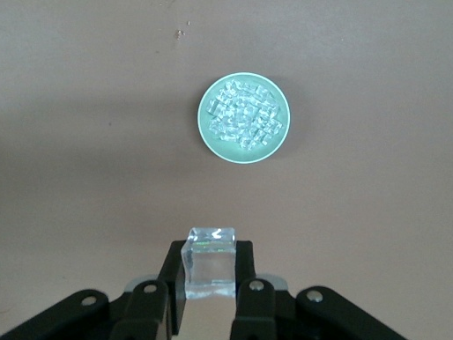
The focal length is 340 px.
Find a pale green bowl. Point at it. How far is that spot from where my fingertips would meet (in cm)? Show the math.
Where the fingertips would meet: pixel (211, 259), depth ≈ 16.4 cm
Pale green bowl: pixel (228, 151), depth ≈ 52.3 cm
Forward = object depth − fingertip depth = 52.3 − 16.4 = 35.9 cm
Right of the fingertips ≈ 0.3 cm
Down from the fingertips ≈ -3.6 cm
Total distance = √(forward² + right² + down²) = √(35.9² + 0.3² + (-3.6)²) = 36.1 cm
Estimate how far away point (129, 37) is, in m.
0.523
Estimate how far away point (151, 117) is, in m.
0.549
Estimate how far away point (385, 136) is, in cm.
54.5
